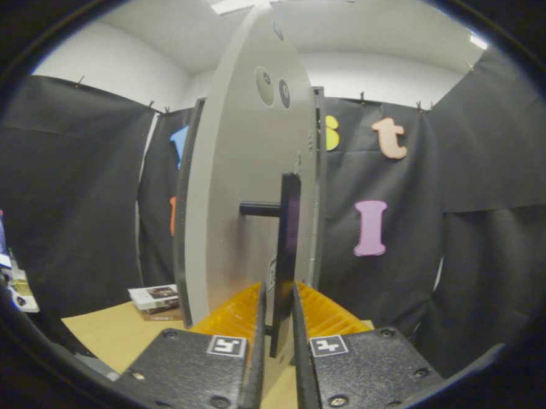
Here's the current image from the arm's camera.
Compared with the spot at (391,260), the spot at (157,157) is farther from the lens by 13.9 in.
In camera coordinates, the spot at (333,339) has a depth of 2.4 in.
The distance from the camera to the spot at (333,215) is 35.9 in.
